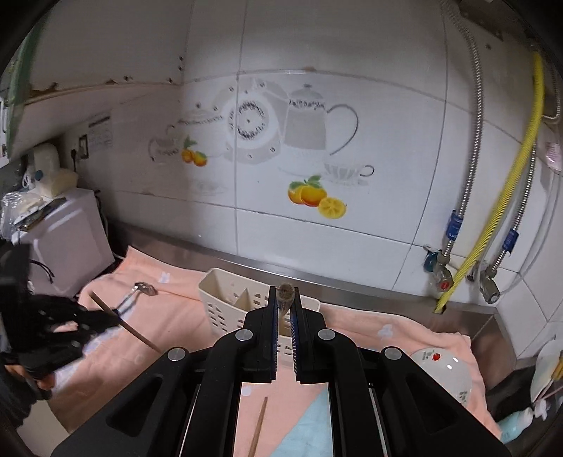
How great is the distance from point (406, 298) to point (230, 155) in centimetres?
42.9

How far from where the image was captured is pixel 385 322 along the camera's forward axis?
1.262 ft

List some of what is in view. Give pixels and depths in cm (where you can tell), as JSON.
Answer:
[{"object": "rack", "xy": [225, 299]}, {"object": "stick", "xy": [123, 323], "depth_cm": 19.3}]

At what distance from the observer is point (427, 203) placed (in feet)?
0.94

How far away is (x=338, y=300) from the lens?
15.77 inches

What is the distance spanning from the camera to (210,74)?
0.930ft

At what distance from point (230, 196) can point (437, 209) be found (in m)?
0.37

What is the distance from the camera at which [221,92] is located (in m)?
0.30

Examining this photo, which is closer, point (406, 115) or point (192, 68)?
point (406, 115)

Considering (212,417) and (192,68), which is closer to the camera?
(212,417)

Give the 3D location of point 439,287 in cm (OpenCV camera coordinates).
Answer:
(25.2, 7.6, 27.1)

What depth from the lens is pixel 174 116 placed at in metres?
0.34

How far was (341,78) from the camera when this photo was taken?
0.790 ft

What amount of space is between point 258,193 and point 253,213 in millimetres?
42

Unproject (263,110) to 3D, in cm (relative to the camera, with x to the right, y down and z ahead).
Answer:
(-2.8, -20.3, 29.8)

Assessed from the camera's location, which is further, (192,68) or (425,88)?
(192,68)

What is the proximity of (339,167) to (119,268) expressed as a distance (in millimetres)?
636

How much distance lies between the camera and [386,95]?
0.23m
